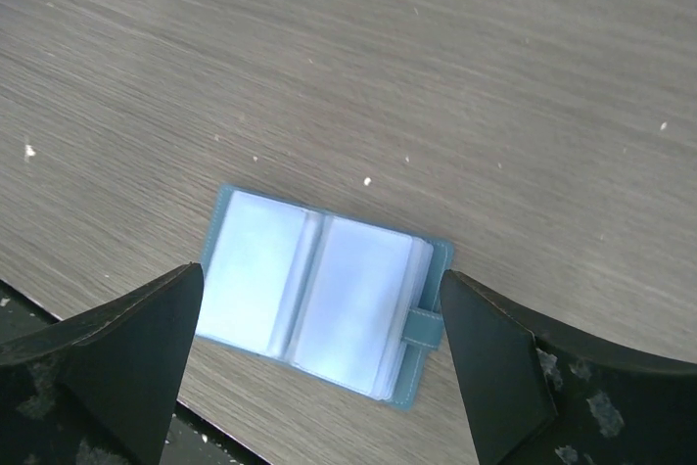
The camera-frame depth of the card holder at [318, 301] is 25.8 cm.
